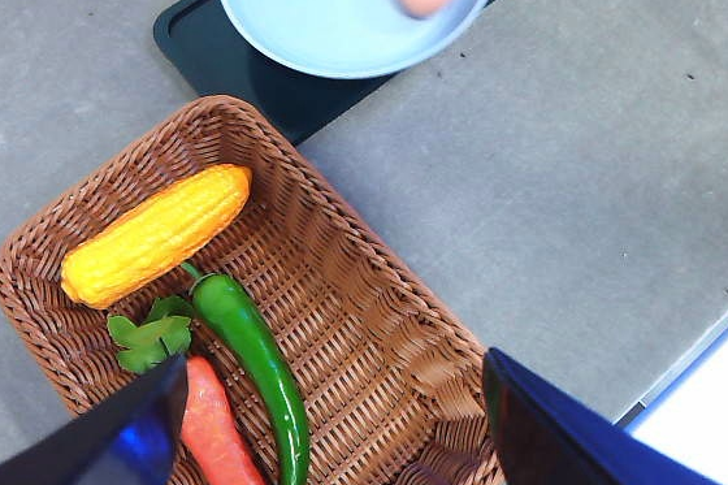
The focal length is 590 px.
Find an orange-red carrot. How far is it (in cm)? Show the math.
Pixel: (225, 458)
Edges: (198, 465), (245, 443)
Apparent span = √((245 - 198)² + (465 - 443)²) = 52 px
Actual span ≈ 2.9 cm
Distance from the camera = focal length · actual span / apparent span = 590 · 2.9 / 52 = 32.9 cm
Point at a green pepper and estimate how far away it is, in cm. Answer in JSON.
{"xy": [255, 362], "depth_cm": 35.6}
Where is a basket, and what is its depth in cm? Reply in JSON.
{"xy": [355, 303], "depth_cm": 38.3}
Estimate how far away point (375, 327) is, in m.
0.380
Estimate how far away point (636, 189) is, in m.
0.419
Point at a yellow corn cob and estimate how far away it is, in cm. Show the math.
Pixel: (156, 237)
Edges: (66, 295), (250, 174)
Apparent span = √((250 - 66)² + (295 - 174)²) = 220 px
Actual span ≈ 13.7 cm
Distance from the camera = focal length · actual span / apparent span = 590 · 13.7 / 220 = 36.7 cm
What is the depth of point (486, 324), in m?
0.394
